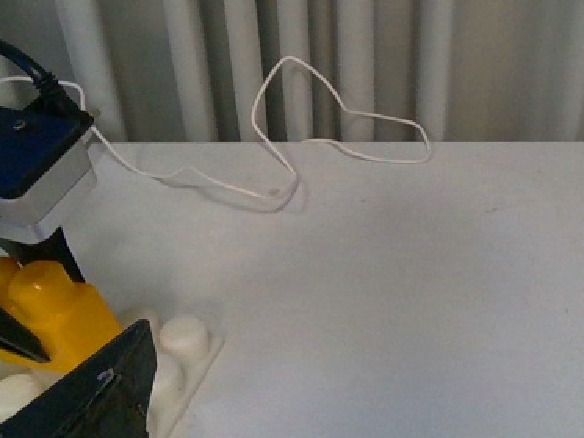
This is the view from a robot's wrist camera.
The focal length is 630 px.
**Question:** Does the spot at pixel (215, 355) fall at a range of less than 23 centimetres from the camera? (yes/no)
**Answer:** No.

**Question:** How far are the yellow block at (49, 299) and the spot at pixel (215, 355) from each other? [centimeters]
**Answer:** 11.5 centimetres

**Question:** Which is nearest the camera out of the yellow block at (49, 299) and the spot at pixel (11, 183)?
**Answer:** The spot at pixel (11, 183), I think.

